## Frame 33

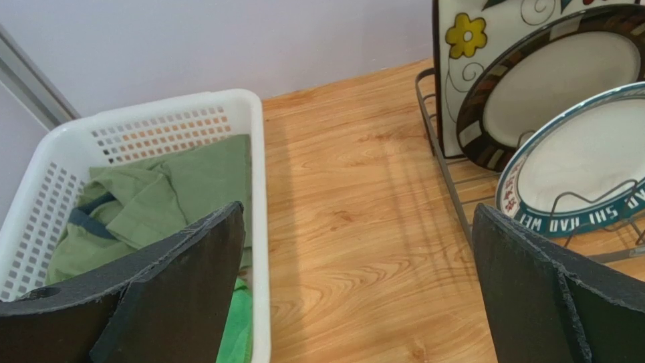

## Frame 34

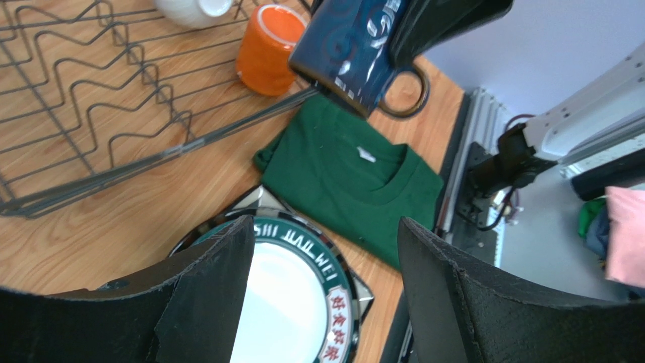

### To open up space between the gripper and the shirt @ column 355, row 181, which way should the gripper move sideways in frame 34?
Left.

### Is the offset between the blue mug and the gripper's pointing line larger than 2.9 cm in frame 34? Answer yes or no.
Yes.

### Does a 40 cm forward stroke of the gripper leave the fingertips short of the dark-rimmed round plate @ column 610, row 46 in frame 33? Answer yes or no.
No.

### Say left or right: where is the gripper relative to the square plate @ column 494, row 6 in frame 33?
Left.

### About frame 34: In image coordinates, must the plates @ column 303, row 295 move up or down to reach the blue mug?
Up.

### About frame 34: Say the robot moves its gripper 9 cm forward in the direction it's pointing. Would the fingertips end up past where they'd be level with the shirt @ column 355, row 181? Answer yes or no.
No.

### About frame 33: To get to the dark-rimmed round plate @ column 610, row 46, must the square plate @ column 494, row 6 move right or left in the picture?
Right.

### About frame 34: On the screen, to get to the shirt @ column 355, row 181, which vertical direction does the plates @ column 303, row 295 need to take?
Up.

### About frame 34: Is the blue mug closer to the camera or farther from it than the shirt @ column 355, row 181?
Closer.

